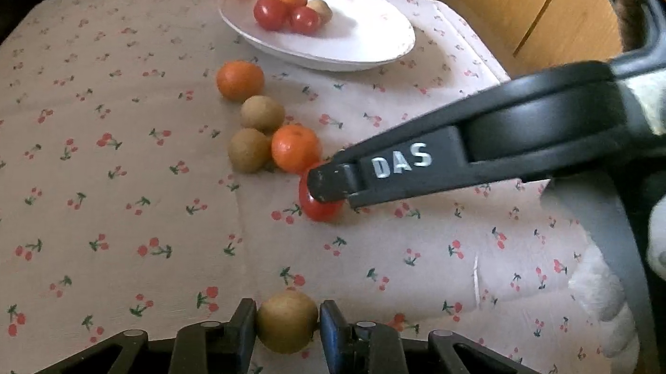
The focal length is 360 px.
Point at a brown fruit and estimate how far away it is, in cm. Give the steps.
Pixel: (287, 318)
Endpoints: (276, 351), (295, 290)
Apparent size = sqrt((295 - 276)**2 + (351 - 290)**2) = 64 px
Real size ~ 2.8 cm
Distance = focal length * real size / apparent size = 360 * 2.8 / 64 = 15.7 cm
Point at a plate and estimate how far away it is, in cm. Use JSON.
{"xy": [366, 34], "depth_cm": 32.0}
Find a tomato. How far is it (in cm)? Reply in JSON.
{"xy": [271, 13], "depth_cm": 28.3}
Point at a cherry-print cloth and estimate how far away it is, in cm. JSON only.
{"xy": [82, 207], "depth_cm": 19.1}
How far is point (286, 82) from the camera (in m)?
0.272
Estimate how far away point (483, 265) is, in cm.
22.0
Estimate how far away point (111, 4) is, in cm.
31.0
